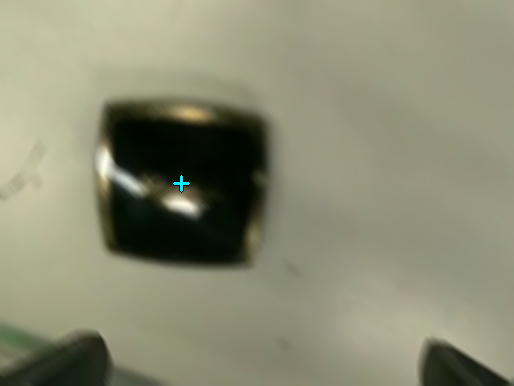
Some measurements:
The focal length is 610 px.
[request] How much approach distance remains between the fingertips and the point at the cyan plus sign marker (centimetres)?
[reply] 9.8cm
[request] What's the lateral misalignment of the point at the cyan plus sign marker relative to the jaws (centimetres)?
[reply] Left by 3.6cm
